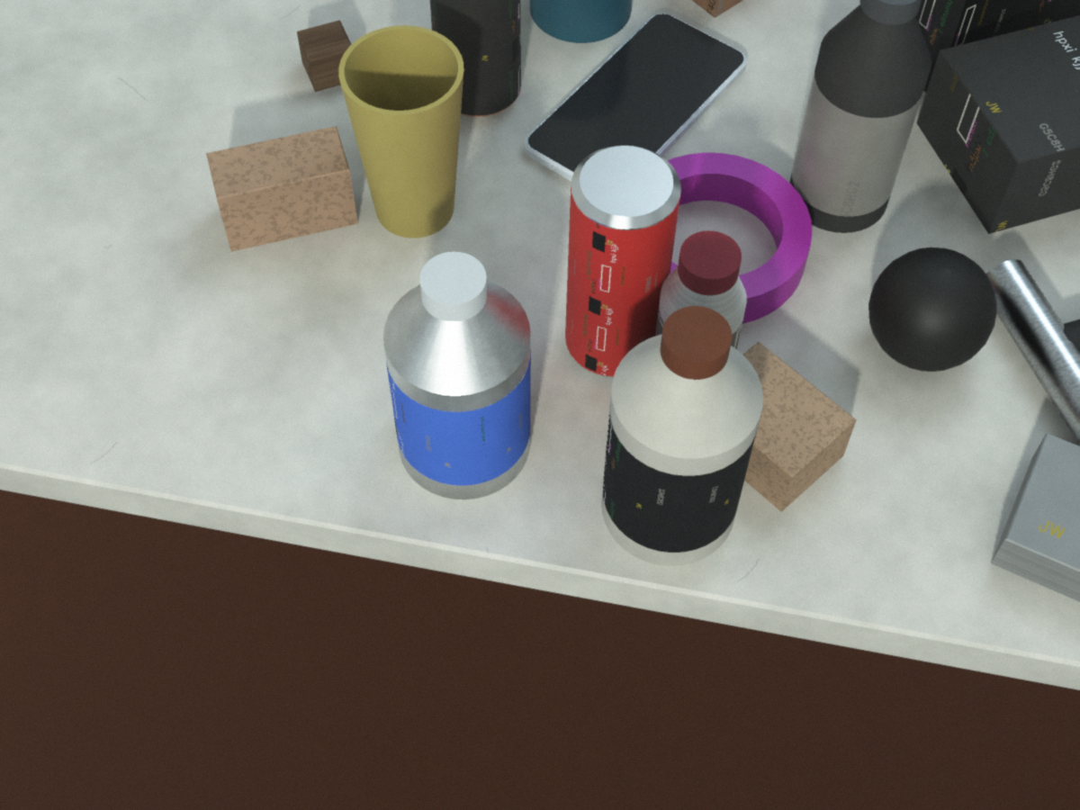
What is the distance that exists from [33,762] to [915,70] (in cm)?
128.3

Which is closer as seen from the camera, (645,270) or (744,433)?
(744,433)

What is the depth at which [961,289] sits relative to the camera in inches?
29.61

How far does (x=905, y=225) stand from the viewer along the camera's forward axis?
858 millimetres

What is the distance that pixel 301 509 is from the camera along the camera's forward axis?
2.469ft

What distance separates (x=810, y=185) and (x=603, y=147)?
0.420 feet

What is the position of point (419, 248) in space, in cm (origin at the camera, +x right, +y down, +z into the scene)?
(-7.0, -9.1, 84.6)

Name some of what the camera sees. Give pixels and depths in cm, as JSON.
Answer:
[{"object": "ball", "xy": [932, 309], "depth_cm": 75.1}, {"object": "bottle", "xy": [679, 440], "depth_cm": 64.4}]

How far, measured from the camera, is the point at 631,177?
700 millimetres

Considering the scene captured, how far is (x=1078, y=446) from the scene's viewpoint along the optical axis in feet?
2.44

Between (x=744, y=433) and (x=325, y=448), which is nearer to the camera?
(x=744, y=433)

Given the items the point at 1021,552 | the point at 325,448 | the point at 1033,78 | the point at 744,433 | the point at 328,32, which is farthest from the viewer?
the point at 328,32

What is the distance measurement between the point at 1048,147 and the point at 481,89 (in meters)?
0.33

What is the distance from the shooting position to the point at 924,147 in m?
0.89

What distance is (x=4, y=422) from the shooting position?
2.559ft

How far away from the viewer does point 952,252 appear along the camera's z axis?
2.523ft

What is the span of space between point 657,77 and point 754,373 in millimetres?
309

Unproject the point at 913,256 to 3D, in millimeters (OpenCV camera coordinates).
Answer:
(197, -79, 770)
